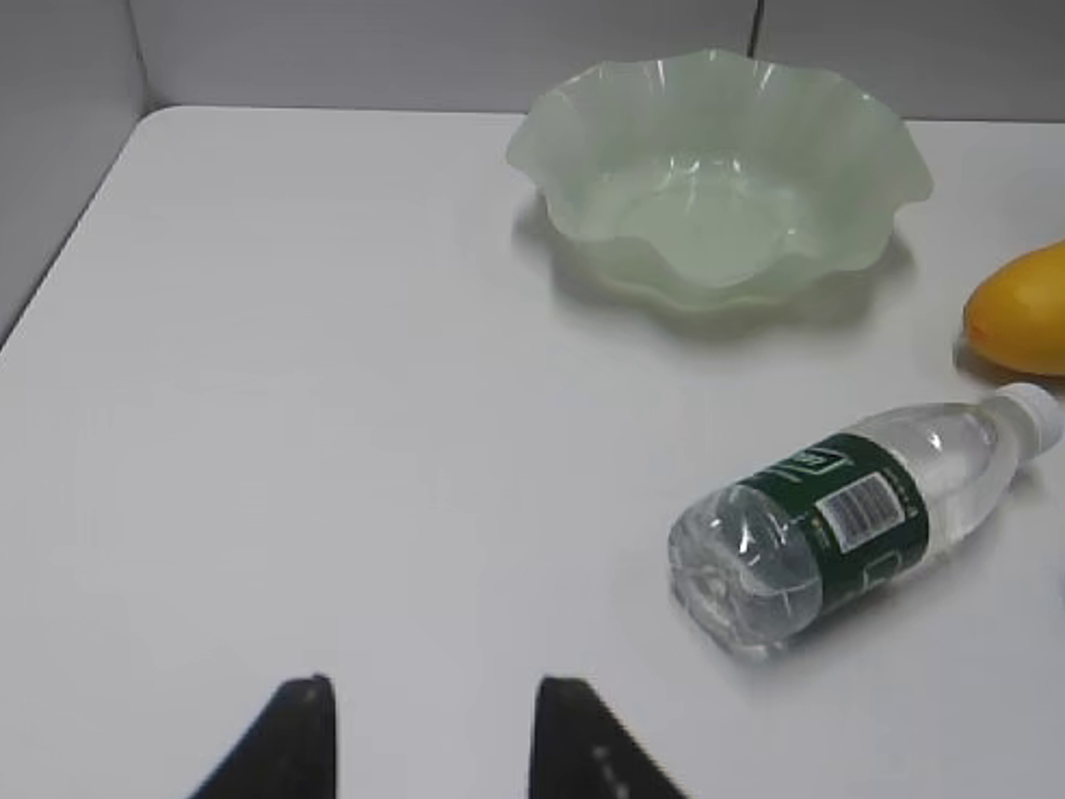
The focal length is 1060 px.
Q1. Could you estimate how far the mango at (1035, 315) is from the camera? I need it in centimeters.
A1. 47.8 centimeters.

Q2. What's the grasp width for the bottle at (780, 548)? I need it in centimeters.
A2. 5.6 centimeters.

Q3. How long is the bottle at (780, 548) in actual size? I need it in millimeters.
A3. 182 millimeters.

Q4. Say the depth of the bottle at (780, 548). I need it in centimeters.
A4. 38.1 centimeters.

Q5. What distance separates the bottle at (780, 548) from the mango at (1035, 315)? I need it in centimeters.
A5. 20.1 centimeters.

